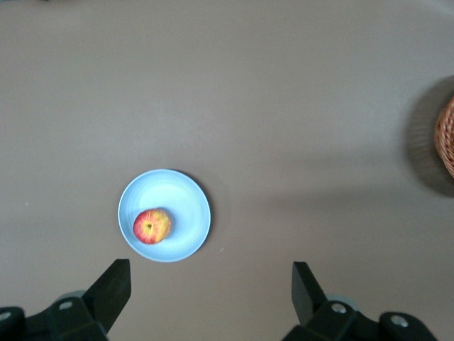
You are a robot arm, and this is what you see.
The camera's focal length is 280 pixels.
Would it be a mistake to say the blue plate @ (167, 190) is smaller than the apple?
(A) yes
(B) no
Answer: (A)
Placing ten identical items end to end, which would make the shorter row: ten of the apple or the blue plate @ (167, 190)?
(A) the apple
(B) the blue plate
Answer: (A)
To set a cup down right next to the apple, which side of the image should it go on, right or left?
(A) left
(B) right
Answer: (A)
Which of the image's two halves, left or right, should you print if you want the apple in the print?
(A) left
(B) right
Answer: (A)
